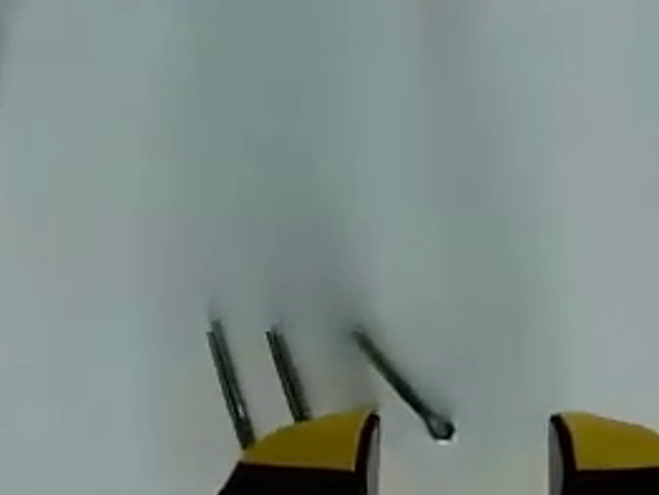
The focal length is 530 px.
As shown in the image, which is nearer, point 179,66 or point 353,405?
point 353,405

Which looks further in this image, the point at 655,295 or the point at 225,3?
the point at 225,3

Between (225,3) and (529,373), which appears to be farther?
(225,3)

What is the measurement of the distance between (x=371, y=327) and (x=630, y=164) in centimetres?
9.0

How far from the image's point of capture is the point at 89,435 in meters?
0.132

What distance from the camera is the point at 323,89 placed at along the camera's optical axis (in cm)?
14.8

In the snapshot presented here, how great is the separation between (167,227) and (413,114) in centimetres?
7.6

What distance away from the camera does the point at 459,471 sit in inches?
4.93

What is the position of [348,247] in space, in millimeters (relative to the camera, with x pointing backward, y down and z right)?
(-138, 0, 5)

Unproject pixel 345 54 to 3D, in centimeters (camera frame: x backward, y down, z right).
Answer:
(-15.0, -5.7, 0.4)

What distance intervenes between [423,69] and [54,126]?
0.117 metres

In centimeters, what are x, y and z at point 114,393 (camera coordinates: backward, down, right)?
(-13.4, 4.0, -6.0)

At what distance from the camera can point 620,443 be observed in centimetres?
8.3

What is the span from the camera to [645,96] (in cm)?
14.3

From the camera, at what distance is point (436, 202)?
13.9cm

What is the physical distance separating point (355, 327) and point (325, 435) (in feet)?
0.130

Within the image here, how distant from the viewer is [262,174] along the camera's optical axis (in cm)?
14.4

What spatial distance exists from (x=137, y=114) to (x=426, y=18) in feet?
0.306

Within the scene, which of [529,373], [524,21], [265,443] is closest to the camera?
[265,443]

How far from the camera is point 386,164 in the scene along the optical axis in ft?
0.467

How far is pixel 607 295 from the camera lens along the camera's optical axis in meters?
0.131

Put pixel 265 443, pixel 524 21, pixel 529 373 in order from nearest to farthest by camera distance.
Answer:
pixel 265 443 < pixel 529 373 < pixel 524 21

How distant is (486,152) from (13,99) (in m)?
0.155
